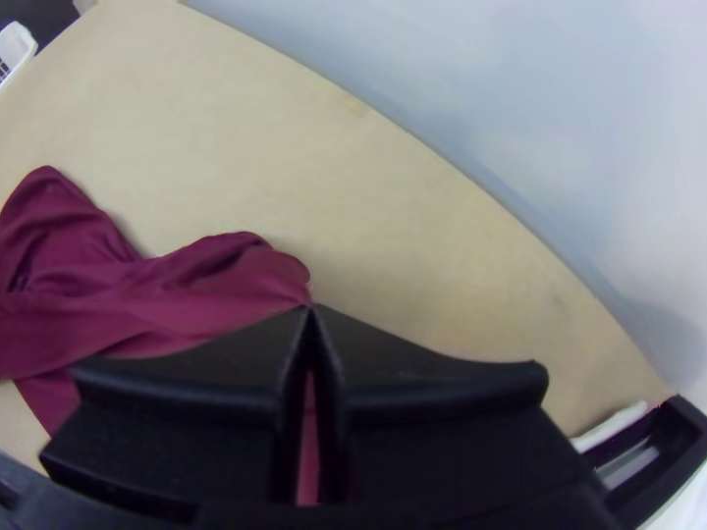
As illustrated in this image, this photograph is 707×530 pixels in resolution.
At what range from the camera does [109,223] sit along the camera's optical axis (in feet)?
0.882

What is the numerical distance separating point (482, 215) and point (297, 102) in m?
0.229

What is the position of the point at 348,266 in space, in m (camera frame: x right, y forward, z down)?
(-0.005, 0.297, 0.001)

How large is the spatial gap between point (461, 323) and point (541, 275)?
106 millimetres

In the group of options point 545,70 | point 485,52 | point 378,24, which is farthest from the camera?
point 378,24

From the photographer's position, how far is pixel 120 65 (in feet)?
1.071

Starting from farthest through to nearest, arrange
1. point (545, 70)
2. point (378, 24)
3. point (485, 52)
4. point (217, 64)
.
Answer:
point (217, 64)
point (378, 24)
point (485, 52)
point (545, 70)

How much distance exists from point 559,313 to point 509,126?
199mm

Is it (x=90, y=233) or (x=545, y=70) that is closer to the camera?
(x=545, y=70)

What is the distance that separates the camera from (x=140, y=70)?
327mm

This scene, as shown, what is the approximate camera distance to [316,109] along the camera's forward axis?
330mm

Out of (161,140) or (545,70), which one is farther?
(161,140)

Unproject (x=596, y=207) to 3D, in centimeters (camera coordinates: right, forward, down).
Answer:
(27.0, 29.7, -5.2)

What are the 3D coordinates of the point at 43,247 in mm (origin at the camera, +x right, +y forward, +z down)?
(-332, 251, -6)

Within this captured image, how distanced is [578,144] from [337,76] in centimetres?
30.2

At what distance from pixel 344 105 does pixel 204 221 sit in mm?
190

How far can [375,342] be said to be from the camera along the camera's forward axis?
0.067 metres

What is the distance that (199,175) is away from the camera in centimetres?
30.2

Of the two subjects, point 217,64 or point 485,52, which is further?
point 217,64

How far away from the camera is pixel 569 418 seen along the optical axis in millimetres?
282

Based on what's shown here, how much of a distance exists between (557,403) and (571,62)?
319 mm

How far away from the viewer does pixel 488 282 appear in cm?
30.6

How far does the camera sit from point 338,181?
314mm
